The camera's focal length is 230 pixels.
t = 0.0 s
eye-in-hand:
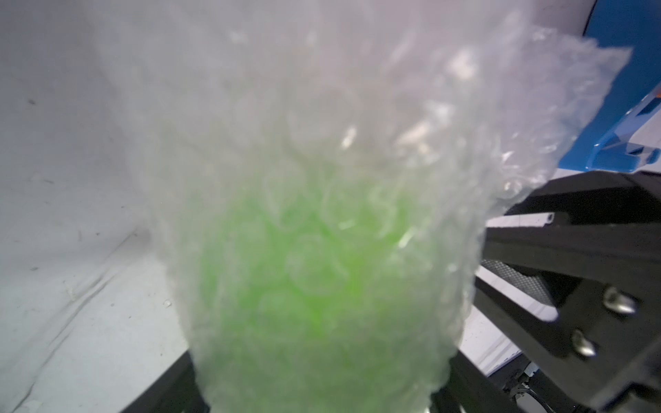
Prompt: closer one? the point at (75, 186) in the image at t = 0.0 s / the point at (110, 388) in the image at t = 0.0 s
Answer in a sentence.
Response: Of the point at (75, 186) in the image at t = 0.0 s and the point at (110, 388) in the image at t = 0.0 s, the one in front from the camera's view is the point at (75, 186) in the image at t = 0.0 s.

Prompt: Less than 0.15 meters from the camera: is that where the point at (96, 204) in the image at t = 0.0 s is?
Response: Yes.

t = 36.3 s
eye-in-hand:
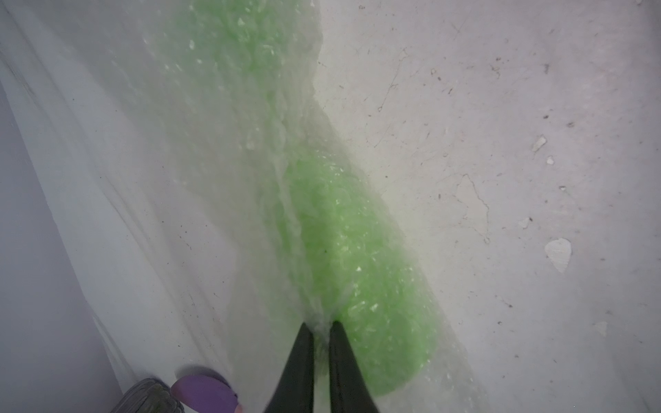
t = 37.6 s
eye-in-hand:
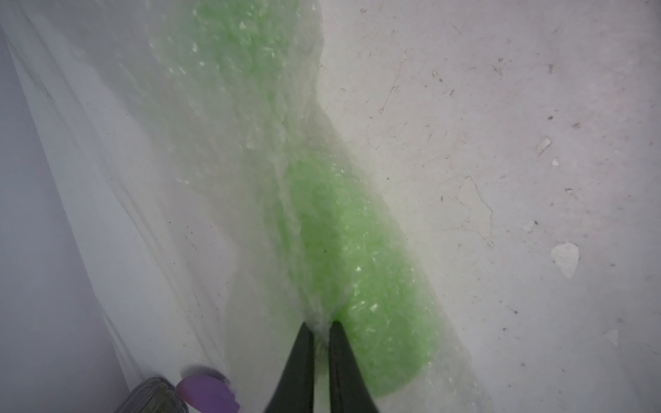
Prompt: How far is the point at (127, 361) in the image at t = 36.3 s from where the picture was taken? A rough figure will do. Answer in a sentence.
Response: From the lens, the point at (127, 361) in the image at t = 36.3 s is about 0.40 meters away.

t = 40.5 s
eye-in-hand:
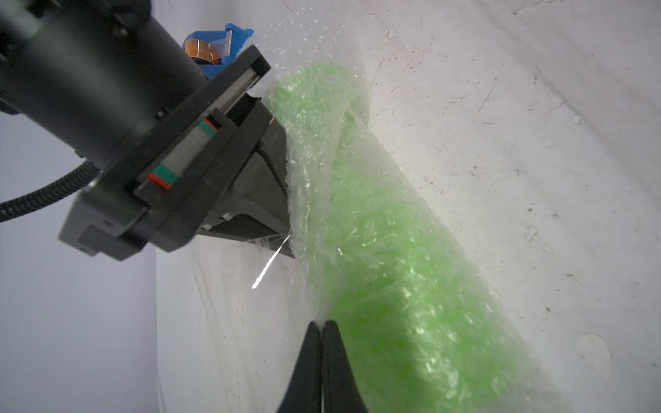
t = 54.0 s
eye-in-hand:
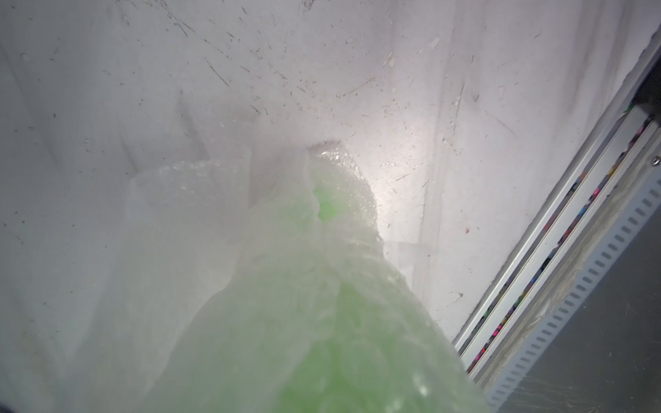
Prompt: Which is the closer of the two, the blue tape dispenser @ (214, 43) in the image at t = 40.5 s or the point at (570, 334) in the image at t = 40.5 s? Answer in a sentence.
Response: The nearer to the camera, of the blue tape dispenser @ (214, 43) in the image at t = 40.5 s and the point at (570, 334) in the image at t = 40.5 s, is the point at (570, 334) in the image at t = 40.5 s.

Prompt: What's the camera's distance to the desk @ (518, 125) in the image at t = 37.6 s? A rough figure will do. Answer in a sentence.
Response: From where the picture was taken, the desk @ (518, 125) in the image at t = 37.6 s is about 0.12 meters away.

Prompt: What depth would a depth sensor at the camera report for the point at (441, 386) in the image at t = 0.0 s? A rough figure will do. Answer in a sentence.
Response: The camera depth at the point at (441, 386) in the image at t = 0.0 s is 0.07 meters.

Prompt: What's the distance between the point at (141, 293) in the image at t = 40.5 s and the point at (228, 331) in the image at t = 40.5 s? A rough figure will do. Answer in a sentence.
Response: A string stretched from the point at (141, 293) in the image at t = 40.5 s to the point at (228, 331) in the image at t = 40.5 s would measure 0.27 meters.

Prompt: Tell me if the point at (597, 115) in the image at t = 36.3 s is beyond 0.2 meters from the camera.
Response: No.

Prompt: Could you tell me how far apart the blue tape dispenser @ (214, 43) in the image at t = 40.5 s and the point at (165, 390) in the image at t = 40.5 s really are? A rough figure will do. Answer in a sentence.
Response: The distance from the blue tape dispenser @ (214, 43) in the image at t = 40.5 s to the point at (165, 390) in the image at t = 40.5 s is 0.57 meters.

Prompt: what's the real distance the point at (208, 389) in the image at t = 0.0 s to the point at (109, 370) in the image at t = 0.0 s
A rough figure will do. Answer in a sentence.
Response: As the crow flies, the point at (208, 389) in the image at t = 0.0 s to the point at (109, 370) in the image at t = 0.0 s is 0.10 meters.

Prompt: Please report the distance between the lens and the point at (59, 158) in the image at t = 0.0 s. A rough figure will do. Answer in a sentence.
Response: The camera sees the point at (59, 158) in the image at t = 0.0 s at a depth of 0.08 meters.

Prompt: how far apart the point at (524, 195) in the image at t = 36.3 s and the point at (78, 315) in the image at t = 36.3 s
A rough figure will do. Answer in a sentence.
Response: The vector from the point at (524, 195) in the image at t = 36.3 s to the point at (78, 315) in the image at t = 36.3 s has a length of 0.63 meters.

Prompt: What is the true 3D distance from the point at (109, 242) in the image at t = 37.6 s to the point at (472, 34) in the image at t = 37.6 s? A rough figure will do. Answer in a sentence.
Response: The real-world distance between the point at (109, 242) in the image at t = 37.6 s and the point at (472, 34) in the image at t = 37.6 s is approximately 0.47 meters.

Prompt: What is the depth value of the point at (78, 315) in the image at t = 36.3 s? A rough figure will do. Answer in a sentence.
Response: The depth of the point at (78, 315) in the image at t = 36.3 s is 0.40 meters.

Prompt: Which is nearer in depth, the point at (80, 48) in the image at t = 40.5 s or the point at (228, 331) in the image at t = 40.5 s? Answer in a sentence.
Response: In the depth comparison of the point at (80, 48) in the image at t = 40.5 s and the point at (228, 331) in the image at t = 40.5 s, the closer one is the point at (80, 48) in the image at t = 40.5 s.

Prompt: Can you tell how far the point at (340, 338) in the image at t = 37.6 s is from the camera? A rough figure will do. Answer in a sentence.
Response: The point at (340, 338) in the image at t = 37.6 s has a depth from the camera of 0.08 meters.

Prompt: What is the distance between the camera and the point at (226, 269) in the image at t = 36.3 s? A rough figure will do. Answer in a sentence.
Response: Seen from the camera, the point at (226, 269) in the image at t = 36.3 s lies at a depth of 0.24 meters.

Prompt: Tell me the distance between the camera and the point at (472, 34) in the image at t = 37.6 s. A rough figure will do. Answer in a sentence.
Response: As far as I can tell, the point at (472, 34) in the image at t = 37.6 s is 0.11 meters from the camera.

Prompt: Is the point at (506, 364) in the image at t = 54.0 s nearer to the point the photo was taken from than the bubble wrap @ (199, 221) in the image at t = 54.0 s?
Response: No.

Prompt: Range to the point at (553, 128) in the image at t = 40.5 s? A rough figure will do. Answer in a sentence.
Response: The point at (553, 128) in the image at t = 40.5 s is at a depth of 0.12 meters.

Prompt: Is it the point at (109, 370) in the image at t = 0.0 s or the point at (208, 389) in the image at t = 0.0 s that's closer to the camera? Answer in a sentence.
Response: Of the two, the point at (109, 370) in the image at t = 0.0 s and the point at (208, 389) in the image at t = 0.0 s, the one nearest the camera is the point at (208, 389) in the image at t = 0.0 s.

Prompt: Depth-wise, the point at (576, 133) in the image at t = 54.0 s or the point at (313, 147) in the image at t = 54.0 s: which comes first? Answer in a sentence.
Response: Of the point at (576, 133) in the image at t = 54.0 s and the point at (313, 147) in the image at t = 54.0 s, the shallower in depth is the point at (313, 147) in the image at t = 54.0 s.

